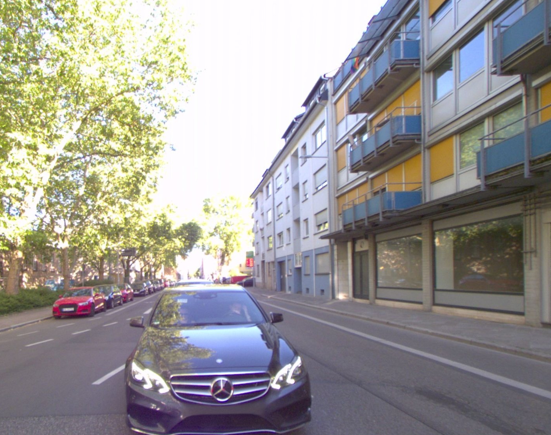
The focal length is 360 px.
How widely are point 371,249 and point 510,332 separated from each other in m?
8.44

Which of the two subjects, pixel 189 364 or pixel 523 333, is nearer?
pixel 189 364

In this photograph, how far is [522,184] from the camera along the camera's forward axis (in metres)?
9.89

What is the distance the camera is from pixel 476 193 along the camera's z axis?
1142cm

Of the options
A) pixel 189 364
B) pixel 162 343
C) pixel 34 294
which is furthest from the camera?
pixel 34 294

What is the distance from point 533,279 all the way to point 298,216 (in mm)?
20214

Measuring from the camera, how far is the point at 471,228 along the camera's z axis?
13.0m

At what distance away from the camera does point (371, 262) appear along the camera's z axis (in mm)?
18653

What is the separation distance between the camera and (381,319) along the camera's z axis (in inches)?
540

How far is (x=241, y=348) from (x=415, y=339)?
7872mm

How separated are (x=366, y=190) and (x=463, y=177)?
20.8ft

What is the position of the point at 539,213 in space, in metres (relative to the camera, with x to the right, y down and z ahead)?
(6.18, 0.08, 10.82)

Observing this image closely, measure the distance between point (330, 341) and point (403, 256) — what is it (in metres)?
10.2

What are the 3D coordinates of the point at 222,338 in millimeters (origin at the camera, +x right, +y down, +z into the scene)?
(-646, 1462, 4136)

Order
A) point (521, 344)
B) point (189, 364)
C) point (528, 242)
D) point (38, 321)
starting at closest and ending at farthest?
point (189, 364) < point (521, 344) < point (528, 242) < point (38, 321)

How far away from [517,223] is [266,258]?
101 feet

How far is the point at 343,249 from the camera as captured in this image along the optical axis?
22.5 metres

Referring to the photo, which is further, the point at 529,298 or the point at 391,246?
the point at 391,246

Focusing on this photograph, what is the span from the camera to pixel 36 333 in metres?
10.3

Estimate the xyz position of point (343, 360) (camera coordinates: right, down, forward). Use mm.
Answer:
(1317, 2913, 7397)

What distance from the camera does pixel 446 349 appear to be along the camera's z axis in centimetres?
910

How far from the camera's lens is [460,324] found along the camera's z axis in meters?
12.2
